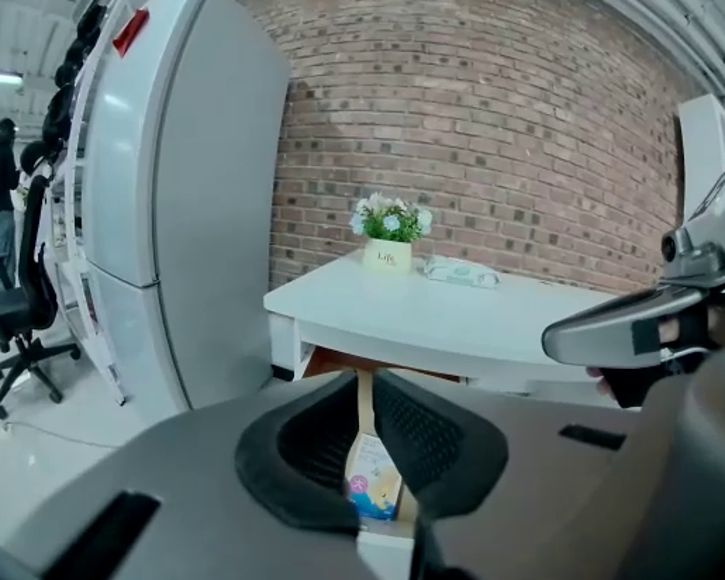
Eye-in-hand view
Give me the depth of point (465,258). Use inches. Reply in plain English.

Roughly 30.4 in.

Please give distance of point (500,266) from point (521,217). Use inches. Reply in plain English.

About 8.3 in, straight-line.

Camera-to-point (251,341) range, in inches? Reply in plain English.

Depth: 33.0 in.

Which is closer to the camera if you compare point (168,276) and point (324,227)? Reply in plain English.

That's point (168,276).

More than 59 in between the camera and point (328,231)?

no

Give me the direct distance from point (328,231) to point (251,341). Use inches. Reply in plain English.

I'd say 22.5 in.

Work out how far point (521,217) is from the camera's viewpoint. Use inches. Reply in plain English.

It's roughly 26.8 in from the lens.

